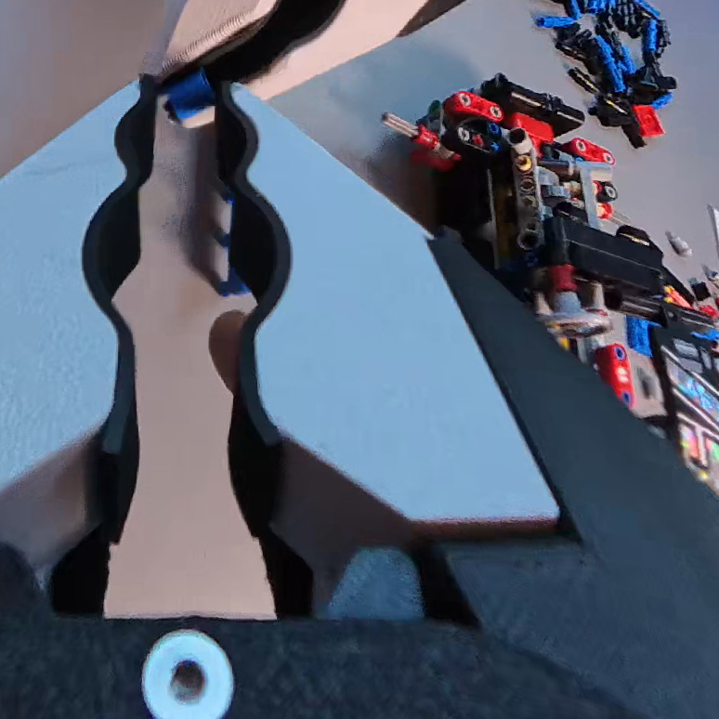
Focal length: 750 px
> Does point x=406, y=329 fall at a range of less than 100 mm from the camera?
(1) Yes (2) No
1
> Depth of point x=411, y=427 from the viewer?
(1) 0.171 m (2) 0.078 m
2
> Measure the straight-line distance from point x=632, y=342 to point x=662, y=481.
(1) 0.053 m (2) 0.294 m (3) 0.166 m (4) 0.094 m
2
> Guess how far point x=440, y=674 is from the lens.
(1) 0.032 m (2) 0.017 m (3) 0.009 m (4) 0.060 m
4
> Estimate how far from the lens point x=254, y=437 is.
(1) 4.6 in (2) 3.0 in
2
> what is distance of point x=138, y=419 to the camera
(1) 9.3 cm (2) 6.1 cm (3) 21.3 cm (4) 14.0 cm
3
